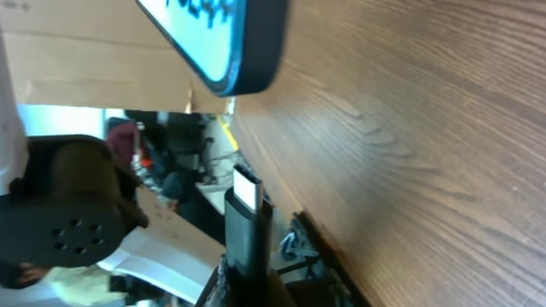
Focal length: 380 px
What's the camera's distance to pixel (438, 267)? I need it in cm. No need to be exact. 39 cm
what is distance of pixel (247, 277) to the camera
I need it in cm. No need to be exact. 8 cm
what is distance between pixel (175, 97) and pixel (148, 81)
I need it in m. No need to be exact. 0.07 m
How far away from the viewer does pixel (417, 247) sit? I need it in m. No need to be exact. 0.41 m
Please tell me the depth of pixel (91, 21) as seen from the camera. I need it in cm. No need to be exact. 77 cm
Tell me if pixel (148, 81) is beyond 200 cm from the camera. No
